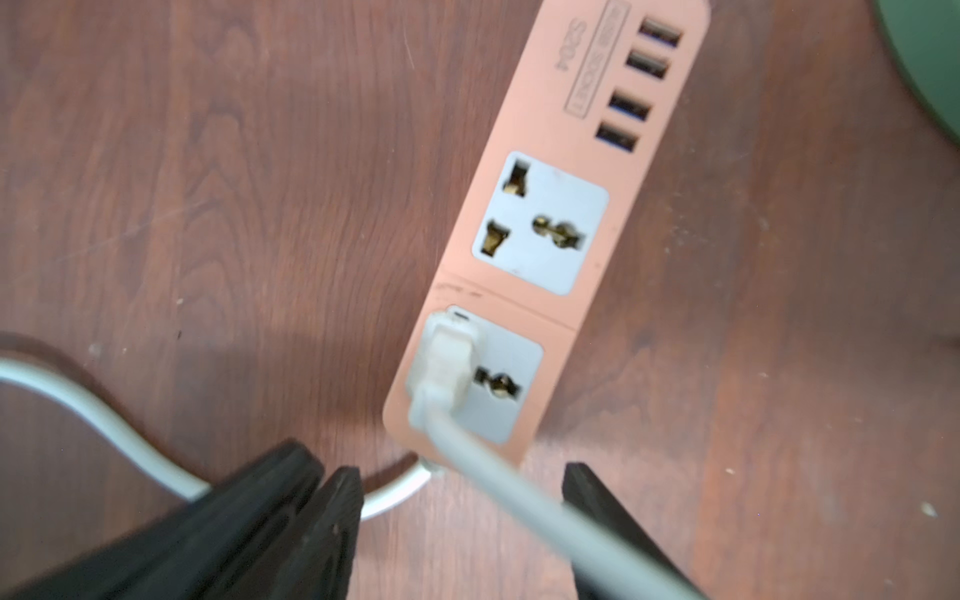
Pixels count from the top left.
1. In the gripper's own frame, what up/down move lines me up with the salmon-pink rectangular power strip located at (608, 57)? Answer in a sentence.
For the arm to point straight at the salmon-pink rectangular power strip located at (608, 57), its up/down shift in the end effector's frame is 4.0 inches up.
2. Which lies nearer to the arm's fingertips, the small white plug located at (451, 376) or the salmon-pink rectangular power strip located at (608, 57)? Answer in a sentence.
Of the small white plug located at (451, 376) and the salmon-pink rectangular power strip located at (608, 57), the one with less distance to the fingertips is the small white plug.
